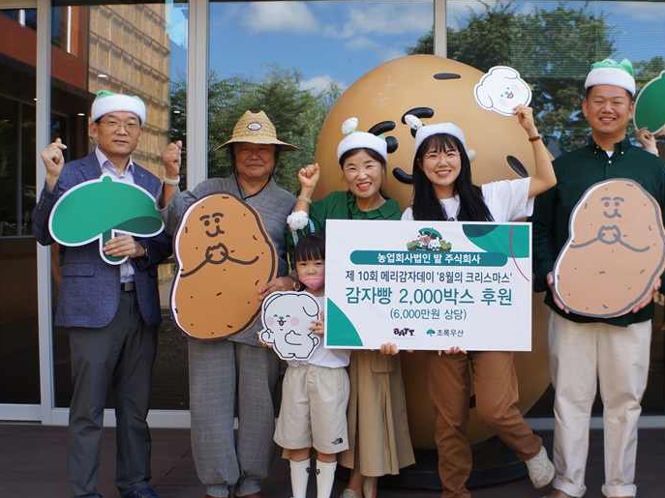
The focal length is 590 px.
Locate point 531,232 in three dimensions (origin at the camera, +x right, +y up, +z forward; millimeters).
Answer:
(813, 68, 2329)

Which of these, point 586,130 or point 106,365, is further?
point 586,130

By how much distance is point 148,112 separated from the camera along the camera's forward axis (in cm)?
385

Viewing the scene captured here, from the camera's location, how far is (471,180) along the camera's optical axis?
2.43 meters

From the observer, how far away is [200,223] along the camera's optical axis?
245cm

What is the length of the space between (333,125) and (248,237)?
72 centimetres

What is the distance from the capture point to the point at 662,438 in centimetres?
329

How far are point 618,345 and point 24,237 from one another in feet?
12.1

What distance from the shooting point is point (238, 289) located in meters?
2.44

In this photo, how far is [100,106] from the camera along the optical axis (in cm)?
257

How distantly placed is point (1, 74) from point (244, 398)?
3064mm

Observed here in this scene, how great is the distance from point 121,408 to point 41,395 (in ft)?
5.60

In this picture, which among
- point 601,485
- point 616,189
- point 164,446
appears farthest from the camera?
point 164,446

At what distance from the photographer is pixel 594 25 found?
3.58 metres

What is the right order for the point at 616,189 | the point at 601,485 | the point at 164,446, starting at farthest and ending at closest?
the point at 164,446 → the point at 601,485 → the point at 616,189

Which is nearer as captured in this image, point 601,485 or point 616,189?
point 616,189

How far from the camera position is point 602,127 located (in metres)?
2.36

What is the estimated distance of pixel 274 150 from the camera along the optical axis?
8.63ft

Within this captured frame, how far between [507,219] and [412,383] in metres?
0.82

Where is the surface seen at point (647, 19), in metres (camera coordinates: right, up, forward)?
(1.97, 1.44, 3.52)

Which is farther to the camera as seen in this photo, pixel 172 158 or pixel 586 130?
pixel 586 130

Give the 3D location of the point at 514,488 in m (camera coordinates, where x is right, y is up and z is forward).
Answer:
(0.87, -1.14, 2.70)

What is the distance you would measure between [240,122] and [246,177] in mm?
235
